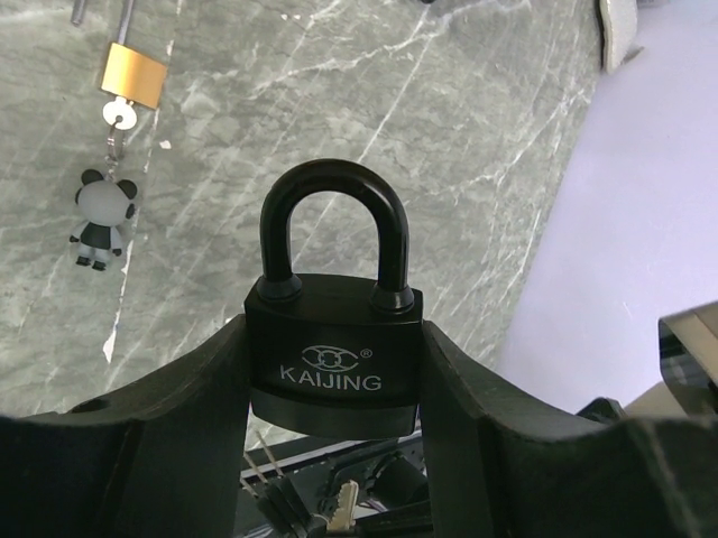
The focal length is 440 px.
What margin of depth does the spot at pixel (468, 121) have over the spot at pixel (24, 64)? Tell me briefly.
Depth difference is 255 mm.

Which lies at the greater depth: the small brass padlock at pixel (132, 75) or the black KAIJING padlock at pixel (333, 359)? Tell me briefly.
The small brass padlock is the more distant one.

How far does the panda charm at pixel (102, 219) lie from the point of view of this shot? Tell me briefly.
Close to 249 mm.

How far does the spot at pixel (169, 189) lie from the point of view of this shot? Tell me briefly.
I'd say 287 mm.

Answer this for the image: the spot at pixel (282, 61) closer to the camera than the spot at pixel (42, 336)?
no

